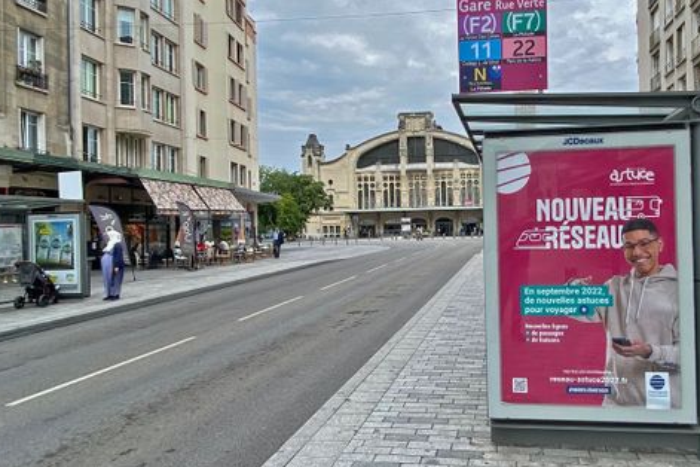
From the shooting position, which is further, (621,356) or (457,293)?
(457,293)

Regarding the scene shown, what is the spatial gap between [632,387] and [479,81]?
703cm

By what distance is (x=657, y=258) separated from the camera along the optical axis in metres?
4.11

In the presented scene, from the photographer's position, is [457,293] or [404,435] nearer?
[404,435]

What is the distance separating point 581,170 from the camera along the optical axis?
166 inches

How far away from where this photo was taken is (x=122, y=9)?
96.0 ft

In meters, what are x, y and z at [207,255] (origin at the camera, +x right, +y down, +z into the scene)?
(-6.95, 1.07, 30.85)

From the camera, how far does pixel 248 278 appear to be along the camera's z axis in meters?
22.6

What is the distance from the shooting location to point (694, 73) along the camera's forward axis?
110 feet

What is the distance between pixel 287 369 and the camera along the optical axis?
7789 millimetres

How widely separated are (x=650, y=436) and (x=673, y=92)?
237cm

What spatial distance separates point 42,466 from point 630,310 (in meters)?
4.47

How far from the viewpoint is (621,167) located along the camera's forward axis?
4.16 meters

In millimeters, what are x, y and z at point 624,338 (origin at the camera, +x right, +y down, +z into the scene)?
(1891, 721, 4182)

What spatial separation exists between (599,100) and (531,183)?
0.72 meters

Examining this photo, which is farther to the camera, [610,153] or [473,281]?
[473,281]

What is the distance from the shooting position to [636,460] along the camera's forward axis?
13.6ft

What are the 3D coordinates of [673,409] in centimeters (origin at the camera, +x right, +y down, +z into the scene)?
(222, 121, 415)

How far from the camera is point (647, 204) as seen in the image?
413 cm

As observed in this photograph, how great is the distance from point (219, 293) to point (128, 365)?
1002 centimetres

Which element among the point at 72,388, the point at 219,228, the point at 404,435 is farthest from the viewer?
the point at 219,228

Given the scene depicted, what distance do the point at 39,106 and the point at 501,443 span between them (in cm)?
2390

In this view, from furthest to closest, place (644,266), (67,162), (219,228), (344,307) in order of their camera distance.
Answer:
(219,228) → (67,162) → (344,307) → (644,266)
